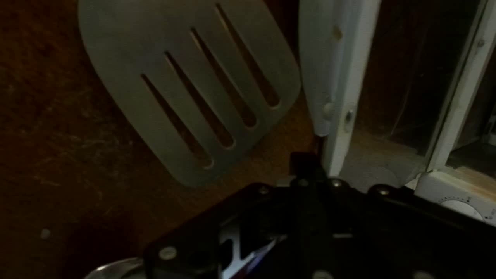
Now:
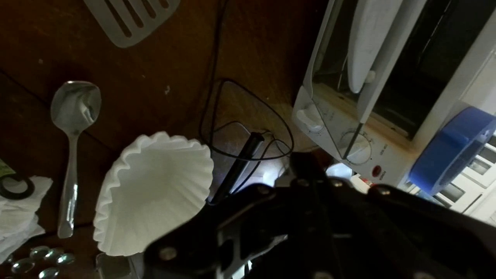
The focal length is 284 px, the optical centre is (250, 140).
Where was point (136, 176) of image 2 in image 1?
out of view
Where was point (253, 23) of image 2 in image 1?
[366, 98]
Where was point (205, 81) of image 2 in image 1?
hidden
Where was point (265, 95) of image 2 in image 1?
hidden
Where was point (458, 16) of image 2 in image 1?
out of view
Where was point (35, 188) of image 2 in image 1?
out of view
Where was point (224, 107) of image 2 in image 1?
hidden
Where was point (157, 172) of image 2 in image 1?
out of view
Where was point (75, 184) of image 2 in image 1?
out of view
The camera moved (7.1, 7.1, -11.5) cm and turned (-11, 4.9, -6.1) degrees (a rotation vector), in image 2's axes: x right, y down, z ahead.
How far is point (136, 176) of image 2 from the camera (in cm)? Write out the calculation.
Same point in image 1: out of view, so can't triangulate
Estimated depth ≈ 34.9 cm
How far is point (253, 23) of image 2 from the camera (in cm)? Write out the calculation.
Same point in image 1: (366, 98)
Lens distortion: small
Without the rotation = (366, 98) rotated by (11, -4.9, 6.1) degrees = (350, 54)
Shift in x = 350 - 253 = 97 px
Pixels from centre = 350 - 250 = 100 px
Depth = (focal length · move right - pixels from centre · move ahead) / shift = (284 · 7.1 - 100 · (-11.5)) / 97 = (2016.4 - (-1150)) / 97 = 3166.4 / 97 = 32.6 cm
